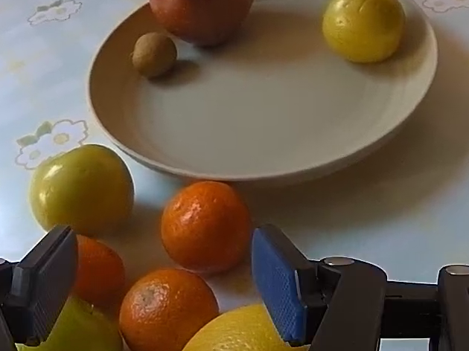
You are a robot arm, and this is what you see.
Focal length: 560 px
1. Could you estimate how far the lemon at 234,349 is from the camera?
Roughly 14.2 cm.
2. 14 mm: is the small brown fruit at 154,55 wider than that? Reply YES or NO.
YES
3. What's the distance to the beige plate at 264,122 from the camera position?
The beige plate at 264,122 sits about 29.5 cm away.
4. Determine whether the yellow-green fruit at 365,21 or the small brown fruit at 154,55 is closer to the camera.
Going with the yellow-green fruit.
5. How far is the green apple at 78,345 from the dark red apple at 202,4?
They're about 21.0 cm apart.
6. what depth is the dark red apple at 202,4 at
About 32.5 cm from the camera.
